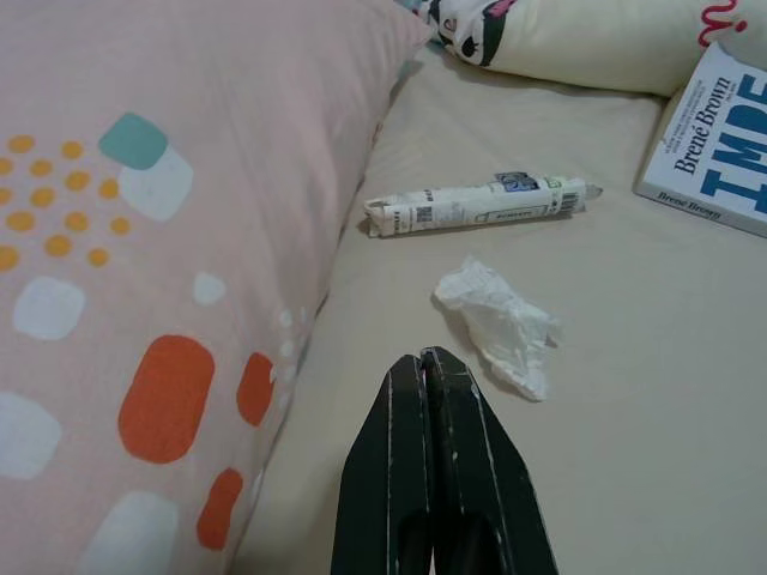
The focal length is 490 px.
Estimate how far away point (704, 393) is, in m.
0.232
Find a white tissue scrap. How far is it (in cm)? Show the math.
Location: (509, 330)
Edge pixels: (441, 279), (544, 362)
Apparent size = √((544 - 441)² + (362 - 279)²) = 132 px
Real size ≈ 6.9 cm
Depth = focal length × real size / apparent size = 490 × 6.9 / 132 = 25.6 cm
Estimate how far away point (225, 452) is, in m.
0.157
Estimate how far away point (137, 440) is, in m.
0.136
